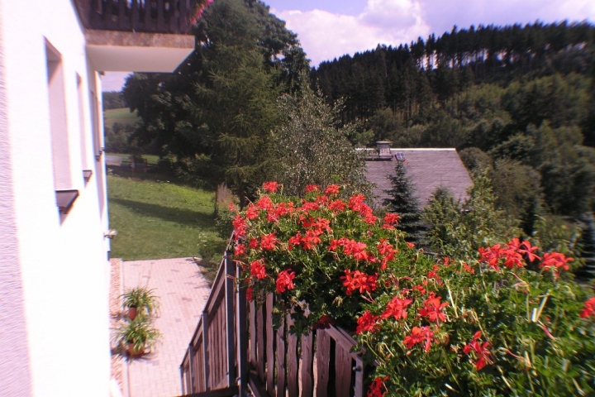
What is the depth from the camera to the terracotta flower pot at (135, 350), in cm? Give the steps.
Edge pixels: (126, 349), (145, 349)
Real size across the view: about 30.0 cm
Apparent size = 145 - 126 = 19 px
Focal length: about 440 px
Depth = focal length * real size / apparent size = 440 * 30.0 / 19 = 694.7 cm
